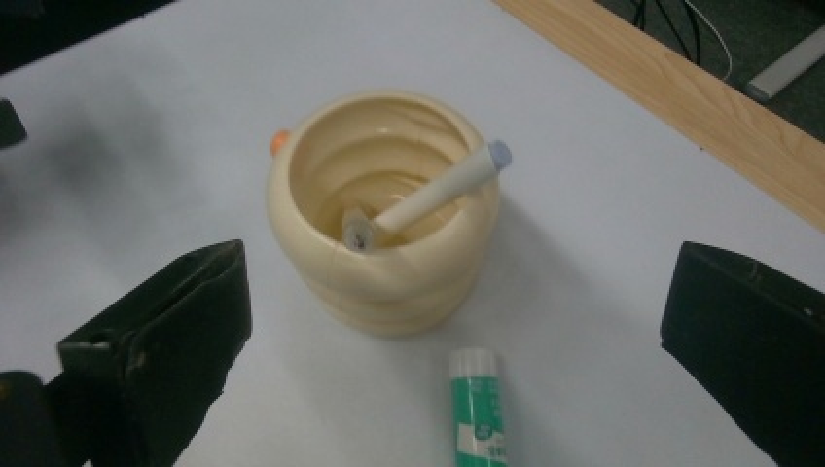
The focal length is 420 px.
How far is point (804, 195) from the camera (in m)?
0.30
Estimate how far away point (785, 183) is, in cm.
30.8
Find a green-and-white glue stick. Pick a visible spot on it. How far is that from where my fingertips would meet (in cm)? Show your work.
Where the fingertips would meet: at (445, 257), depth ≈ 11.2 cm
Green-and-white glue stick: at (473, 376), depth ≈ 21.0 cm
Forward = object depth − fingertip depth = 21.0 − 11.2 = 9.8 cm
Right of the fingertips ≈ 2.2 cm
Down from the fingertips ≈ 6.5 cm
Total distance = √(forward² + right² + down²) = √(9.8² + 2.2² + 6.5²) = 12.0 cm
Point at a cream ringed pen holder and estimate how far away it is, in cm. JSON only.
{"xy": [386, 139], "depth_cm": 22.2}
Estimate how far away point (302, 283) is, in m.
0.26
